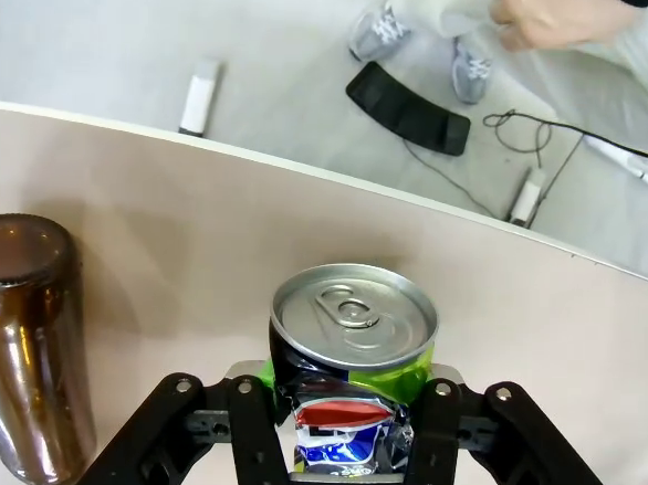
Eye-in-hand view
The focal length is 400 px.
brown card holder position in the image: can't see any brown card holder
3D distance between the point at <608, 370> and the point at <187, 301>: 0.252 meters
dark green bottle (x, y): dark green bottle not visible
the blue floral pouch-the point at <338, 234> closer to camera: blue floral pouch not visible
pixel of the brown bottle: <20, 348>
